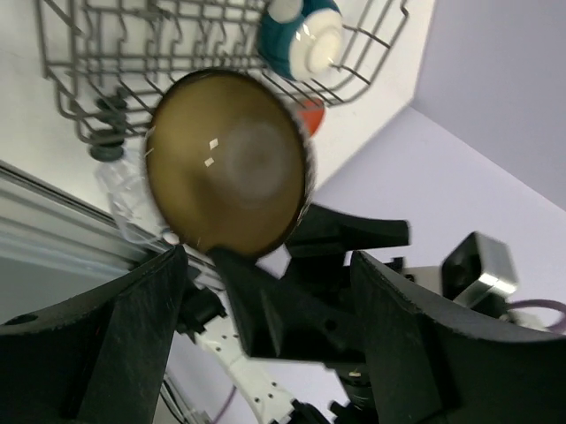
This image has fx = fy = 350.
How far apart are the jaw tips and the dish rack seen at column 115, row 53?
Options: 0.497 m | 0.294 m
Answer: 0.294 m
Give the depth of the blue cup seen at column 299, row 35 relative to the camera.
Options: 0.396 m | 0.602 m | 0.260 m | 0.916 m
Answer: 0.396 m
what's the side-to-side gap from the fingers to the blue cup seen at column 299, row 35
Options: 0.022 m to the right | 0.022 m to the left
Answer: 0.022 m to the right
